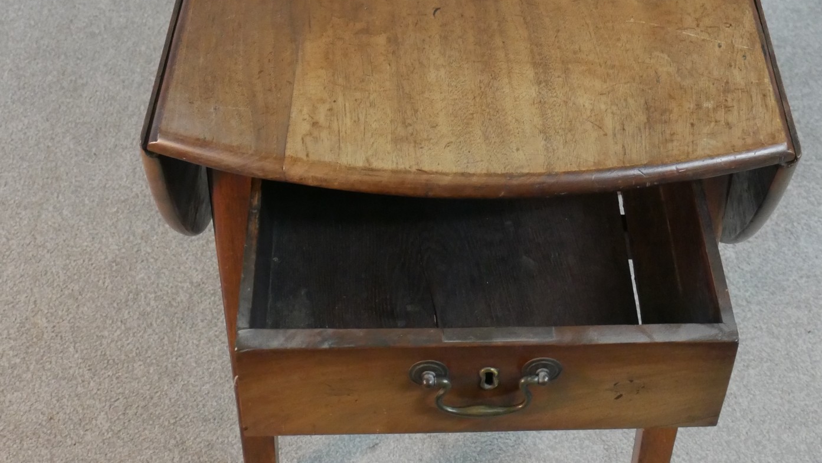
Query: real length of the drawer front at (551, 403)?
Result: I make the drawer front at (551, 403) about 0.38 m.
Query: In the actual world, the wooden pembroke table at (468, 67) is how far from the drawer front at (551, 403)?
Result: About 0.28 m.
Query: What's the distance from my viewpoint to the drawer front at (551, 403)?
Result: The camera is 1.52 m from the drawer front at (551, 403).
